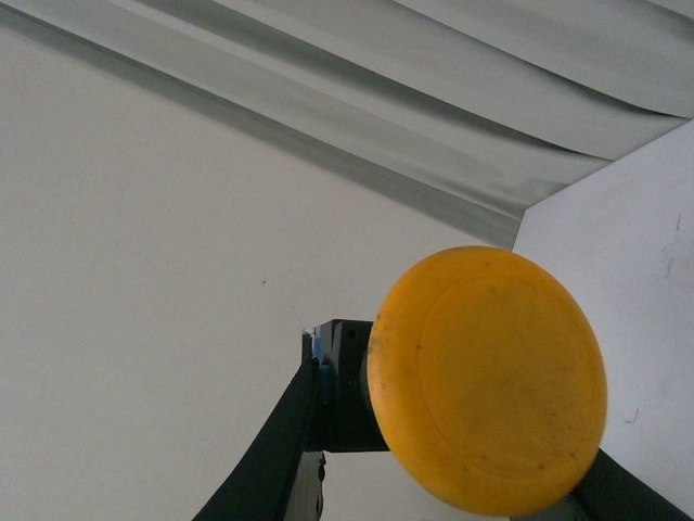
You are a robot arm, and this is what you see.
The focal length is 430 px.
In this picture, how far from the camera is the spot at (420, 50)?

Approximately 50 centimetres.

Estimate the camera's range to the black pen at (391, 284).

I can't tell, because I don't see any black pen.

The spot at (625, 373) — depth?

Approximately 45 centimetres.

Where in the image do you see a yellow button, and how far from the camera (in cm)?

(488, 375), 6 centimetres

